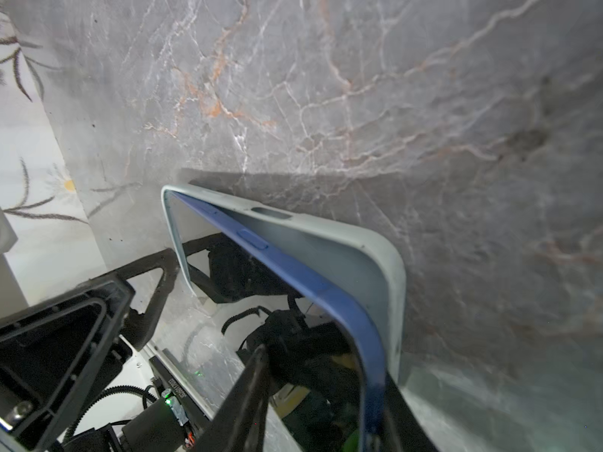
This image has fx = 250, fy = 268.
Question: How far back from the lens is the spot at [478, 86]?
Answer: 5.2 cm

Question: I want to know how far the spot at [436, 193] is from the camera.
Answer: 6.5 cm

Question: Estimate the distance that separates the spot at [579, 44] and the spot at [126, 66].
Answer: 21.5 cm

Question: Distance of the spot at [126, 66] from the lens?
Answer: 16.7 cm

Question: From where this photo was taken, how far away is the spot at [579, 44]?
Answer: 4.1 cm

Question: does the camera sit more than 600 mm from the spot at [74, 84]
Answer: no

